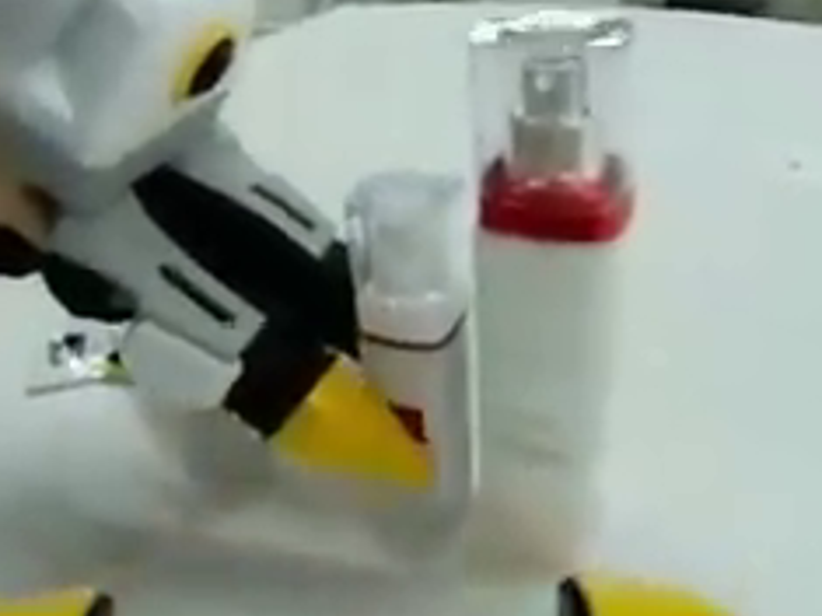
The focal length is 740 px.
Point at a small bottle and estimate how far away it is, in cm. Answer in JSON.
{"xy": [557, 201], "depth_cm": 16.6}
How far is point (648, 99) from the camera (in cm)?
60.4
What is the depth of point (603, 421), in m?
0.196
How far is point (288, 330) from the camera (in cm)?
21.2
